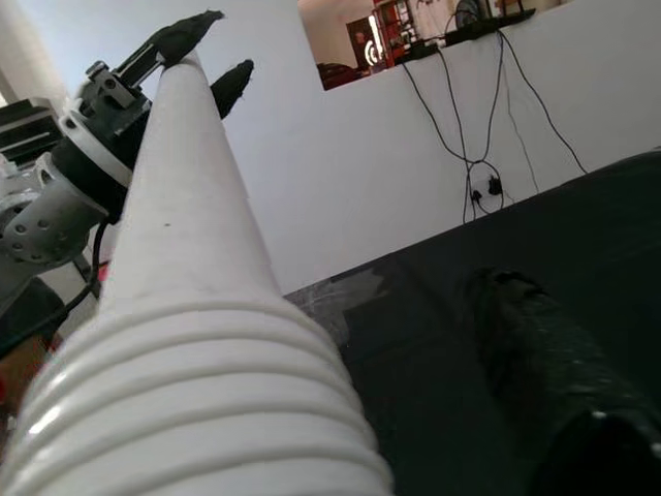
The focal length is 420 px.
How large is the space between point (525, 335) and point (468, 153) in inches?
56.64

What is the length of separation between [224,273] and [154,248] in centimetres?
1.9

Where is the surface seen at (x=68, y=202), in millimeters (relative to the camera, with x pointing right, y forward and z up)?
(-155, 250, 23)

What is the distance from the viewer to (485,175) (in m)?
1.439

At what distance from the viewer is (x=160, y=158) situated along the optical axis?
0.131 meters

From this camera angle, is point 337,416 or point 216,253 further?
point 216,253

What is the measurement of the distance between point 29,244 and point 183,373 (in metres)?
0.256

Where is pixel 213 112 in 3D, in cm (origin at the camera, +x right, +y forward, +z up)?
(-5.4, 19.4, 6.0)

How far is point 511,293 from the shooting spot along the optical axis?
0.086 metres

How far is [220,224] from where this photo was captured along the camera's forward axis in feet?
0.320

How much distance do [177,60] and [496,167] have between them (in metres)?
1.367

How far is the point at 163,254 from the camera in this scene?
0.083 meters

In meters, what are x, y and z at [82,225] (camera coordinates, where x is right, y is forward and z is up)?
(-0.155, 0.263, 0.010)

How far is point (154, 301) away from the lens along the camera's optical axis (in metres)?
0.063

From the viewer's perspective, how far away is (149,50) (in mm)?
250

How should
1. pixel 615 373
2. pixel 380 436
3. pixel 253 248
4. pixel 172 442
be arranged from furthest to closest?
pixel 380 436 → pixel 253 248 → pixel 615 373 → pixel 172 442

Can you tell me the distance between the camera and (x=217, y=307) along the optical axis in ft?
0.215

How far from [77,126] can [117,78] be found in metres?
0.037

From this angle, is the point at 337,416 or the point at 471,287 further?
the point at 471,287

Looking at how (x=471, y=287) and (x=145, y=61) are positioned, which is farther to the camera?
(x=145, y=61)

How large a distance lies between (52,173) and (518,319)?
0.264 metres

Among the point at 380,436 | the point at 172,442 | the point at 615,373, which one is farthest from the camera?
the point at 380,436

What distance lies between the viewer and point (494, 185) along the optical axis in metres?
1.454
